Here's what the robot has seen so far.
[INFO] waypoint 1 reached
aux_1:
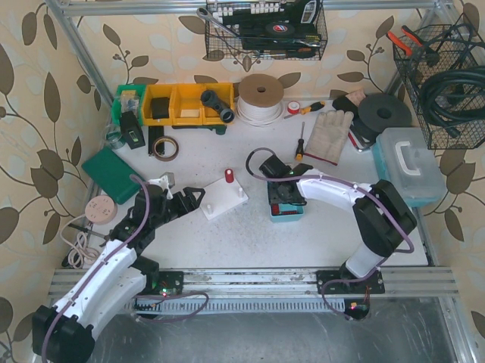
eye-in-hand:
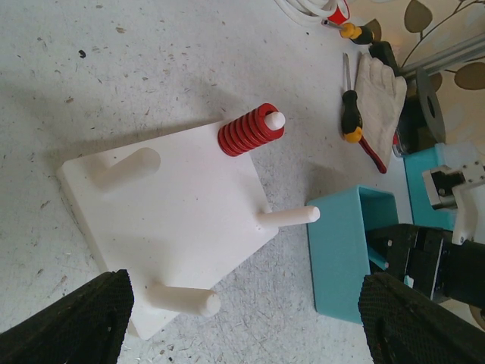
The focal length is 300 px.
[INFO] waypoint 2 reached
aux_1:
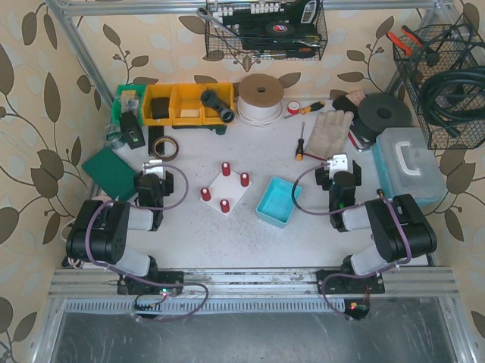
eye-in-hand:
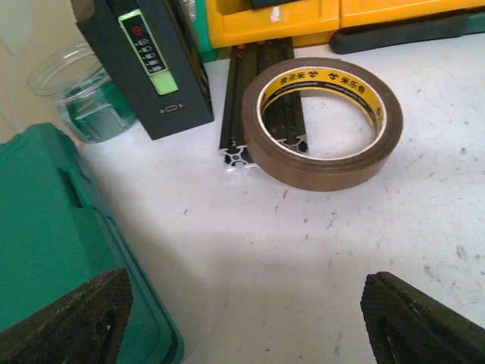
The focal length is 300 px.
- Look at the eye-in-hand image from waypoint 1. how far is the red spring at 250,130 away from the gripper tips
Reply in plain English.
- 160 mm, roughly.
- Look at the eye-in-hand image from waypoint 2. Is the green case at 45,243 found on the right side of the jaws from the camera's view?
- No
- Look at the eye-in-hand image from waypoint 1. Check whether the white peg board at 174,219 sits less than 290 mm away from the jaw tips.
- Yes
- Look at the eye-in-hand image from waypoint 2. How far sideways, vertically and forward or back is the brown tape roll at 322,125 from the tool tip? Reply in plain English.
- You'd move 53 mm right, 18 mm up and 144 mm forward.
